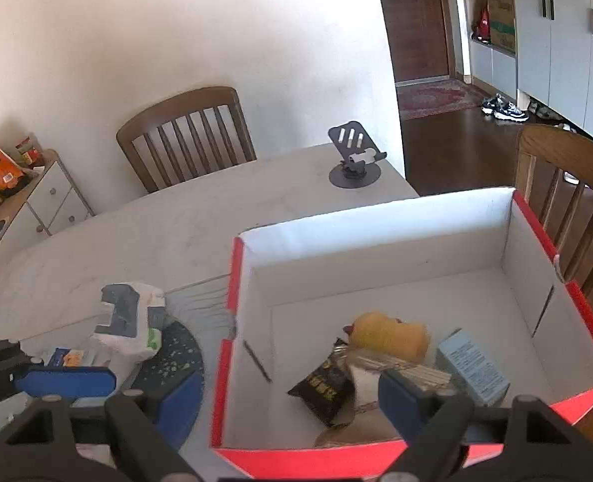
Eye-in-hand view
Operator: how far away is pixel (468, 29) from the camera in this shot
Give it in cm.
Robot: About 236.9 cm.
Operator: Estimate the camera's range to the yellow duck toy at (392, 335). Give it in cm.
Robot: About 30.4 cm.
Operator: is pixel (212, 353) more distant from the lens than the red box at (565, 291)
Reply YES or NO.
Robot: YES.
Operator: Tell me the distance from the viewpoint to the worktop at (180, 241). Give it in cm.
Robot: About 56.8 cm.
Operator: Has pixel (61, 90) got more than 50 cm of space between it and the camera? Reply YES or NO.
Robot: YES.
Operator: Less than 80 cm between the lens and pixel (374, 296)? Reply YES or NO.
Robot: YES.
